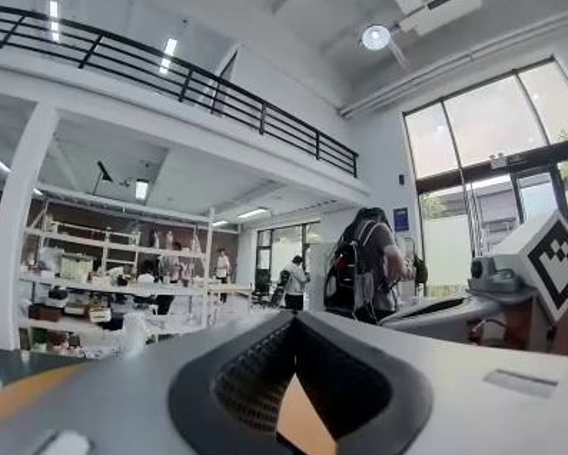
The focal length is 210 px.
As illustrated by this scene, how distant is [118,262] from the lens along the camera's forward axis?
535.1 centimetres

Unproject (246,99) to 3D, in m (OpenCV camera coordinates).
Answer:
(-0.624, -2.071, 3.141)

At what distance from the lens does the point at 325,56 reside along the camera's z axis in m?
4.09

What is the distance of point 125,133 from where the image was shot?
1937 millimetres

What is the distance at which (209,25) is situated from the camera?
274.0 cm

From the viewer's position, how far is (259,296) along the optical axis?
604.1 centimetres

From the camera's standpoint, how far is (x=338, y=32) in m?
3.50

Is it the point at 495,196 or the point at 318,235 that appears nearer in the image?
the point at 495,196

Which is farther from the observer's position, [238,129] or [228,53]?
[228,53]

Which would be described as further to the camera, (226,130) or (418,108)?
(418,108)

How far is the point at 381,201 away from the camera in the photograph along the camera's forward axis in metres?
4.22

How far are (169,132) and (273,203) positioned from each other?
3.40 m

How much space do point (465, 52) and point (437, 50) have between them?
0.70 meters

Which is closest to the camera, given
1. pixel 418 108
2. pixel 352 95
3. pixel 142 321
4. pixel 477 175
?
pixel 142 321

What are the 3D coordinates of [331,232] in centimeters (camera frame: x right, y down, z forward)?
(113.2, 12.8, 511.8)

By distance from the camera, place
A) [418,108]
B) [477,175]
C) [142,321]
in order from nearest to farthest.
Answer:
[142,321] → [477,175] → [418,108]

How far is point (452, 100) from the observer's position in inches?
130.34

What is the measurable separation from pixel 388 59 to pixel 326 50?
4.859 ft

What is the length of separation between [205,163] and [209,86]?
1134 millimetres

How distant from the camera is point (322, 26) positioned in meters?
3.42

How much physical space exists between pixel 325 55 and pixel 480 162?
13.211ft

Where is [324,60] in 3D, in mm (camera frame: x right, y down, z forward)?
(932, -3982, 4255)

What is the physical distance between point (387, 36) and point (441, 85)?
166.5 cm
